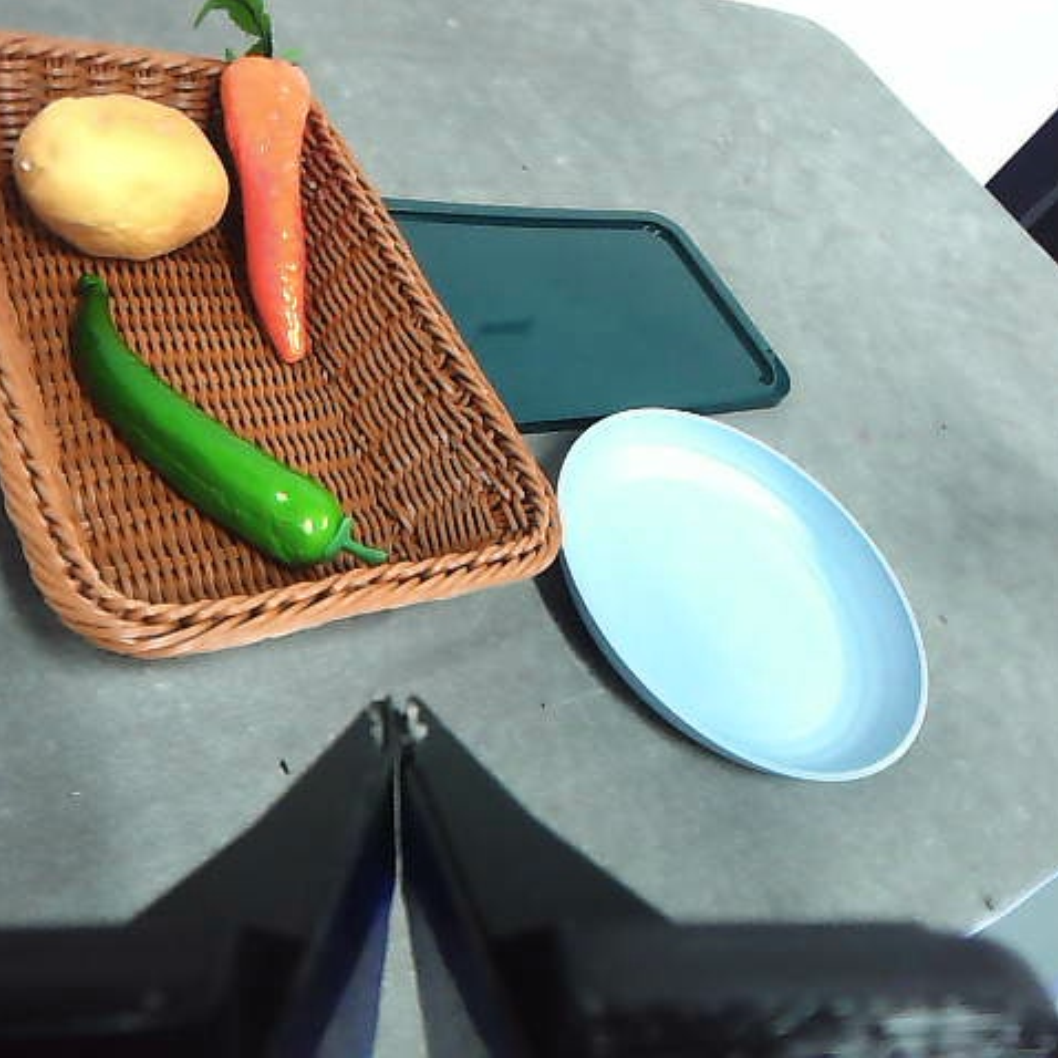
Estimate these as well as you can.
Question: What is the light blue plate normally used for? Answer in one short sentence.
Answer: It is normally used for holding or serving food.

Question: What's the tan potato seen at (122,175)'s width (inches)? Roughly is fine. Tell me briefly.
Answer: The tan potato seen at (122,175): about 3 inches.

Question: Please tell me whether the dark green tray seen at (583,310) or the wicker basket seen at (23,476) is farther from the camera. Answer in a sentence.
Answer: I'd go with the dark green tray.

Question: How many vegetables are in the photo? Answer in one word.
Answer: Three

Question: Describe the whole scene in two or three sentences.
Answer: A brown woven basket on a gray tabletop holds a potato, a carrot and a green pepper. To the right of the basket are a dark green rectangular tray and a light blue round plate, both empty. The dark jaws of a gripper reach in from the bottom of the view.

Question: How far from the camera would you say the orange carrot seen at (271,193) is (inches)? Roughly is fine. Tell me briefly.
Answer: 17 inches, roughly.

